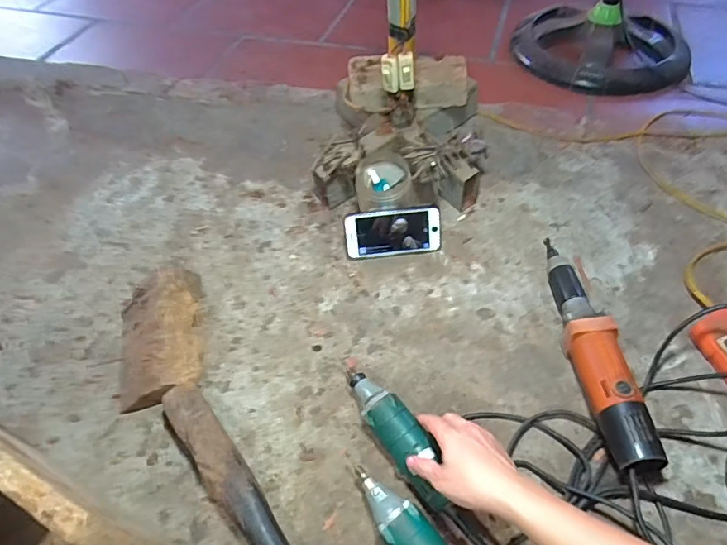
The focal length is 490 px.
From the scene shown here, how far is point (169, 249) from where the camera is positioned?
894mm

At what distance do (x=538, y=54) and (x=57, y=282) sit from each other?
4.097 feet

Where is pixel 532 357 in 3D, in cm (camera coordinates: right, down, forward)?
(24.7, 12.5, 70.0)

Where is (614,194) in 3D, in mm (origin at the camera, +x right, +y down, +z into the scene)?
(467, -145, 883)

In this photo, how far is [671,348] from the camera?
27.34 inches

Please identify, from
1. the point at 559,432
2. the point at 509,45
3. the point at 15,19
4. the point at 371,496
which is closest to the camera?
the point at 371,496

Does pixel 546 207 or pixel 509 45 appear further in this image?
pixel 509 45

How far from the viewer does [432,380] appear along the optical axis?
688 mm

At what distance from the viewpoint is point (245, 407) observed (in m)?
0.683

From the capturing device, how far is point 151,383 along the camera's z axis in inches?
26.59

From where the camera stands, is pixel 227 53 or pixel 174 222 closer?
pixel 174 222

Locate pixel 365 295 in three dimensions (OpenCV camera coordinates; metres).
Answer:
(0.004, 0.038, 0.792)

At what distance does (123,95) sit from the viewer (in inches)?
45.84

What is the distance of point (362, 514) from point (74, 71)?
120.8 cm

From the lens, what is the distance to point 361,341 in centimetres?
73.4

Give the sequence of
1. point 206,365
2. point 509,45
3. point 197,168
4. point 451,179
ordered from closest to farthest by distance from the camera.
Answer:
point 206,365, point 451,179, point 197,168, point 509,45

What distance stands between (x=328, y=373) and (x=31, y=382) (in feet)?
1.434

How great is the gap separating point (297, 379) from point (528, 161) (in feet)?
2.033

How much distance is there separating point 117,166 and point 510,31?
1.148m

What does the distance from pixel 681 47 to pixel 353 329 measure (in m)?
1.243

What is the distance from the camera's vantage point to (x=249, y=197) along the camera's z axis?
95.1 centimetres

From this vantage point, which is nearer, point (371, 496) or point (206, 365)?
point (371, 496)

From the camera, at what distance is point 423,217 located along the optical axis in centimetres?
80.6
